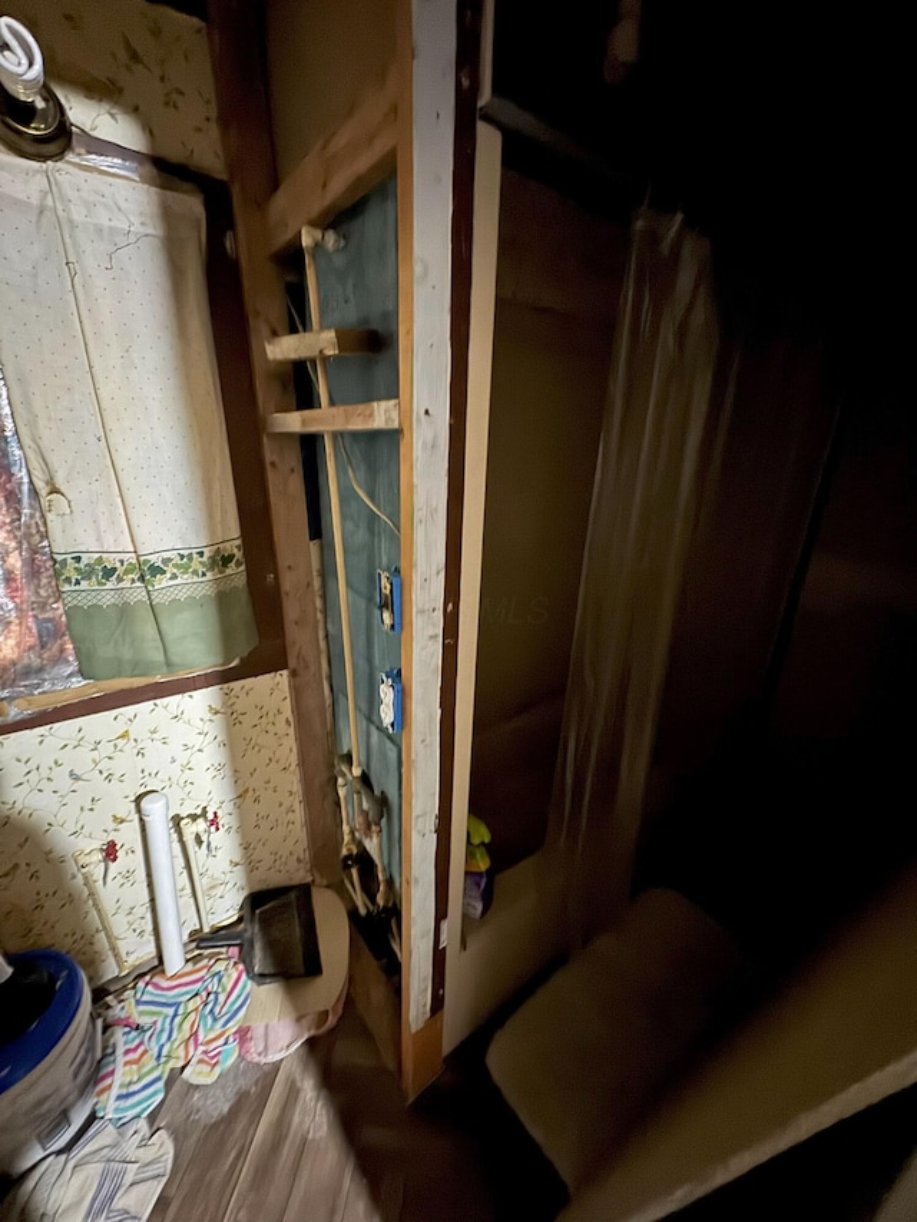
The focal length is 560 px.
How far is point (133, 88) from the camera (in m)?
0.924
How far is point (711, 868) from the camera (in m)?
1.500
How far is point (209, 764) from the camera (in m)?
1.260
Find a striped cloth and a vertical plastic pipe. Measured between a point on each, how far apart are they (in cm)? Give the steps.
Striped cloth: pixel (171, 1035), depth ≈ 123.5 cm
Vertical plastic pipe: pixel (164, 881), depth ≈ 123.2 cm
Difference across the image ≈ 33.7 cm
Depth difference = 123.5 - 123.2 = 0.3 cm
Straight-line distance = √(difference across the image² + depth difference²) = √(33.7² + 0.3²) = 33.7 cm
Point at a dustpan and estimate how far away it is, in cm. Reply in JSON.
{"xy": [274, 934], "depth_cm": 136.8}
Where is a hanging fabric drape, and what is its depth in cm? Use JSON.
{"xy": [634, 556], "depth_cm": 107.9}
